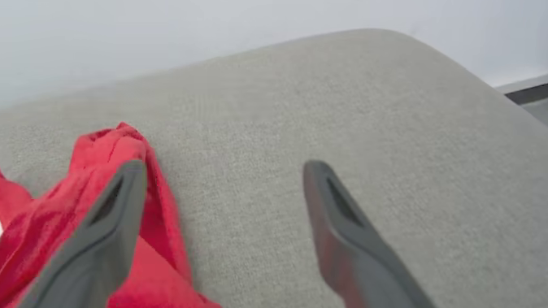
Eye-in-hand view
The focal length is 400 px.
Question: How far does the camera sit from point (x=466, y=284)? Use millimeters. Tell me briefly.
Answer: Roughly 227 mm from the viewpoint.

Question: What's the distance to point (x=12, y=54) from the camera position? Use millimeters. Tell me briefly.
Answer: 556 mm from the camera.

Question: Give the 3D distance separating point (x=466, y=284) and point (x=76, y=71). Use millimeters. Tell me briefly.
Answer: Just about 599 mm.

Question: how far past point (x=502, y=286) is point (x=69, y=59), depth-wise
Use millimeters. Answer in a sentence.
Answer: It's 360 mm deeper.

